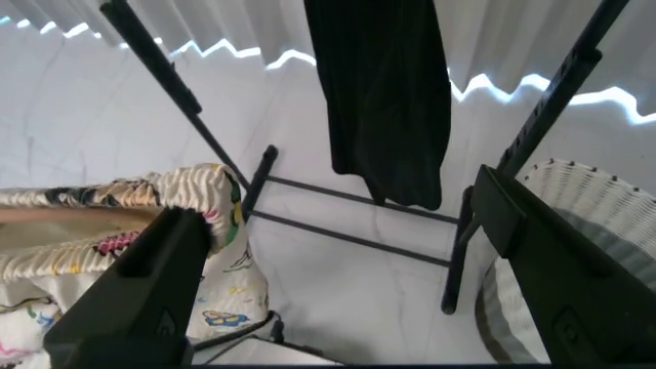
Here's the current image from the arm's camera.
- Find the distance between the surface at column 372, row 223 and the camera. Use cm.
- 109.5 centimeters
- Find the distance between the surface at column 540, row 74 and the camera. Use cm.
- 117.1 centimeters
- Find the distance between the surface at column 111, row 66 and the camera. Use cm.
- 159.5 centimeters
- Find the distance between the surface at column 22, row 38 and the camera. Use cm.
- 179.8 centimeters
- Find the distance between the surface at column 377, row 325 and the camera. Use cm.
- 96.3 centimeters
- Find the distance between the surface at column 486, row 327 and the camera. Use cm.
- 81.9 centimeters
